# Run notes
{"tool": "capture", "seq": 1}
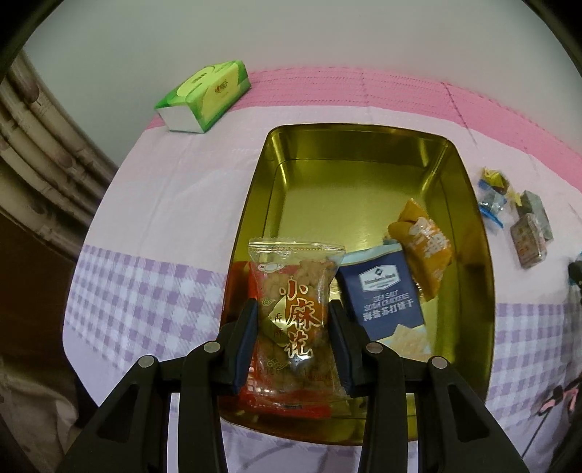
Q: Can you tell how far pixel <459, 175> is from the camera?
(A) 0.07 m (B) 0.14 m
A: (B) 0.14 m
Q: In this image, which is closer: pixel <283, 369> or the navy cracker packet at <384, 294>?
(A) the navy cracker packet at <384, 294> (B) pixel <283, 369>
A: (B) pixel <283, 369>
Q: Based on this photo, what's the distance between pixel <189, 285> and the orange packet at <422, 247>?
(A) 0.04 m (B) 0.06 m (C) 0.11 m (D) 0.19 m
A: (D) 0.19 m
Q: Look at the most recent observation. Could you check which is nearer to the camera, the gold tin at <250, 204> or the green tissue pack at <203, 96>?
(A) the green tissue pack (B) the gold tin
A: (B) the gold tin
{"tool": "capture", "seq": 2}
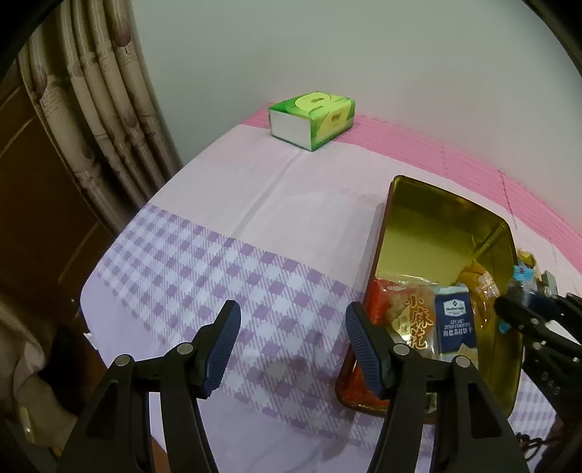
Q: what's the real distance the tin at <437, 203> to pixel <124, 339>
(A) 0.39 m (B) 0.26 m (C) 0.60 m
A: (A) 0.39 m
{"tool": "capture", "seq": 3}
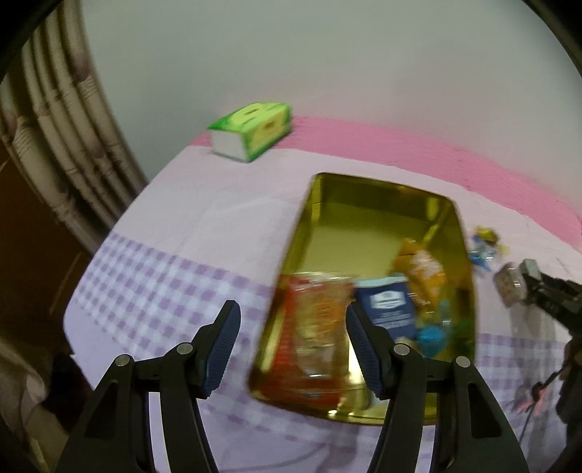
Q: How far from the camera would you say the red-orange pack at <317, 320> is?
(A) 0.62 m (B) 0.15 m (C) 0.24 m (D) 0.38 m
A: (B) 0.15 m
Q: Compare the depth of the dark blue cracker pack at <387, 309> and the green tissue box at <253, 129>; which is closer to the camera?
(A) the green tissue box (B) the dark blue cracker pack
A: (B) the dark blue cracker pack
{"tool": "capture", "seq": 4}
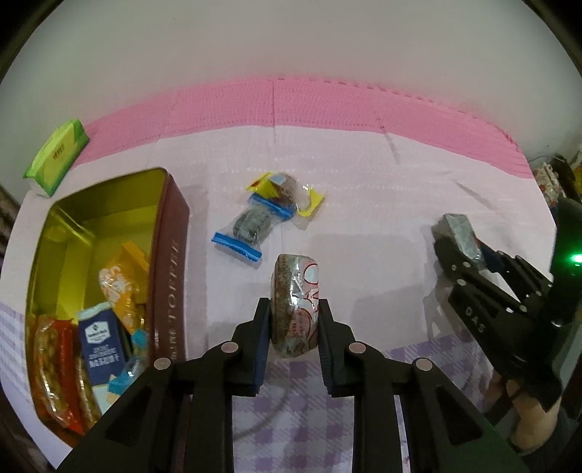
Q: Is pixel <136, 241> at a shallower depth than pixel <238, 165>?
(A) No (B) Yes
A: (B) Yes
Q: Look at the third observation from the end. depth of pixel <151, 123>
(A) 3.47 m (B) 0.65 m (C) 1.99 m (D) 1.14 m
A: (B) 0.65 m
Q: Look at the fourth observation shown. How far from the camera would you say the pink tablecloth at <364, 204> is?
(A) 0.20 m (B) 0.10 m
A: (A) 0.20 m
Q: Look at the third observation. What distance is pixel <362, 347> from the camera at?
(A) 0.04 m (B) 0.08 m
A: (B) 0.08 m
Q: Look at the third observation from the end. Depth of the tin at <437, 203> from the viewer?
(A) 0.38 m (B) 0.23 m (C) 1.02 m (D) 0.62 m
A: (B) 0.23 m
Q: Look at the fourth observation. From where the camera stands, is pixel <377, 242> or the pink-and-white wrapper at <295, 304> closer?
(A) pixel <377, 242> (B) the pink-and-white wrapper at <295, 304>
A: (B) the pink-and-white wrapper at <295, 304>
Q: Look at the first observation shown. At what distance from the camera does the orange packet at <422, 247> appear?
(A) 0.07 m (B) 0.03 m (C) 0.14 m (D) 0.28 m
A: (C) 0.14 m
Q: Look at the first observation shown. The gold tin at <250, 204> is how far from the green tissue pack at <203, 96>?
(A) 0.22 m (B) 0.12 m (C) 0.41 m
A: (A) 0.22 m
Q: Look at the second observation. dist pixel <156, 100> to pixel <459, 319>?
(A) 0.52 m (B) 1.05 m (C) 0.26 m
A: (B) 1.05 m
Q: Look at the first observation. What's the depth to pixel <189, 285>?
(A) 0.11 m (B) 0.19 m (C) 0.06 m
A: (B) 0.19 m
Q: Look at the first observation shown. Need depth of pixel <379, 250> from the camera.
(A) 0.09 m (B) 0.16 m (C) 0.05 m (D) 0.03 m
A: (B) 0.16 m
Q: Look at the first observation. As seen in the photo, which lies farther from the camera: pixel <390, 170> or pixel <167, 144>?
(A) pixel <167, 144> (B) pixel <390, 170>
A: (A) pixel <167, 144>
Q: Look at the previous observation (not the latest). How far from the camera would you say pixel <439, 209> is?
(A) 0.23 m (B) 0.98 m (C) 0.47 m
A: (A) 0.23 m
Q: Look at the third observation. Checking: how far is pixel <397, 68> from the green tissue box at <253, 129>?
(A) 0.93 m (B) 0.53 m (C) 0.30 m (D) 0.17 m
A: (C) 0.30 m
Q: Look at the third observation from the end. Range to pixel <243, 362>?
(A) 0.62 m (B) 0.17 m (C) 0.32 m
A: (B) 0.17 m
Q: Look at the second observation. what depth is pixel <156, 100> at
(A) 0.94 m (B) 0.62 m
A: (B) 0.62 m
